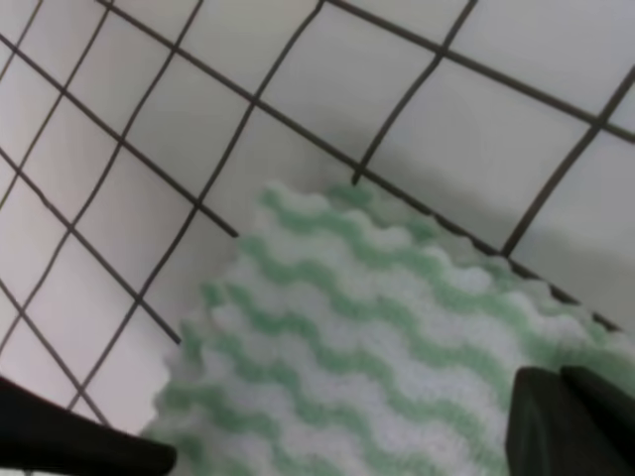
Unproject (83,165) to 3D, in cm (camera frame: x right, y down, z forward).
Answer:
(-9.4, -3.8, 25.5)

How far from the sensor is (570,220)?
156mm

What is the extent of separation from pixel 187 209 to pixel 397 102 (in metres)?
0.086

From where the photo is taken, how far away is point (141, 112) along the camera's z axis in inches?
9.62

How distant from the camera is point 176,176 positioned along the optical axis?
22.9cm

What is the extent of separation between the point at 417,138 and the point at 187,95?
0.322ft

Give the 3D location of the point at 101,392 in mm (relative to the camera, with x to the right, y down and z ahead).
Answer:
(-76, 50, 224)

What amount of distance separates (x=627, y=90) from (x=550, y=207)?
0.035 metres

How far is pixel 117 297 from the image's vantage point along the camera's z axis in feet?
0.753

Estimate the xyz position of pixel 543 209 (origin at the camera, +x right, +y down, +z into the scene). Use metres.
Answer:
(0.062, -0.012, 0.160)

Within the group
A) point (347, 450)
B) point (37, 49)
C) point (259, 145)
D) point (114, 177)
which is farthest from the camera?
point (37, 49)

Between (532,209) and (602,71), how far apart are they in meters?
0.040

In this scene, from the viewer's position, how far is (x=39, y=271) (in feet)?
0.833

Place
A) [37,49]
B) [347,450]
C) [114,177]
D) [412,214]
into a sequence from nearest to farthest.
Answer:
[347,450] → [412,214] → [114,177] → [37,49]

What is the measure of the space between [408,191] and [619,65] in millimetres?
63

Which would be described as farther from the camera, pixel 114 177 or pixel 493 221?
pixel 114 177

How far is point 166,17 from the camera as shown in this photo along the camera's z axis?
0.814ft

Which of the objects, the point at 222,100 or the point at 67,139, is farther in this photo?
the point at 67,139

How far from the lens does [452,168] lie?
174mm

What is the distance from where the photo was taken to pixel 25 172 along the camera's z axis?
10.74 inches

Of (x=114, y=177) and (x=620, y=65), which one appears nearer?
(x=620, y=65)

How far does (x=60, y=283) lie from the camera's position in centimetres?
24.6

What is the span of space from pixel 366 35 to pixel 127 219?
113mm
